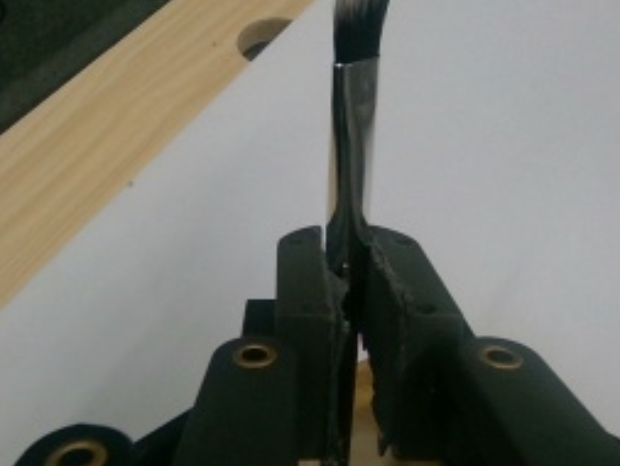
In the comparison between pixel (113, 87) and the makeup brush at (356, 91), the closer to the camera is the makeup brush at (356, 91).
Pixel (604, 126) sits 11.4 inches from the camera.
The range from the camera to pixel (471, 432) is 2.6 inches.
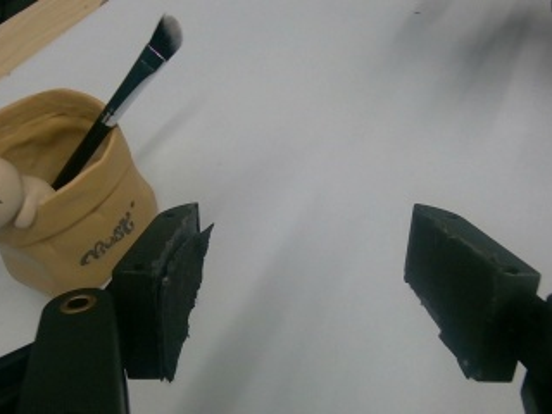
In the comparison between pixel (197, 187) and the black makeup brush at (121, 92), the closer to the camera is the black makeup brush at (121, 92).
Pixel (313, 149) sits 10.6 inches from the camera.
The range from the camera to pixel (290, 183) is 9.9 inches.
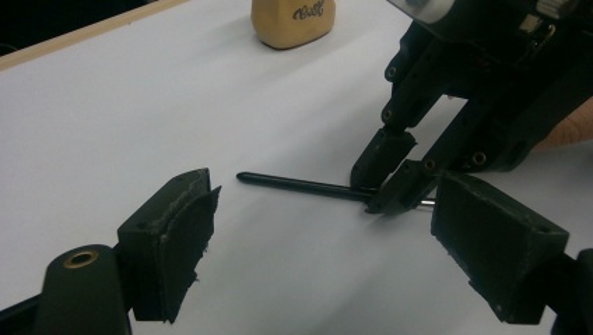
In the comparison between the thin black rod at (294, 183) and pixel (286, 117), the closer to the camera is the thin black rod at (294, 183).
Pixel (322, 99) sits 9.9 inches from the camera.
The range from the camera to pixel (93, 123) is 10.0 inches.
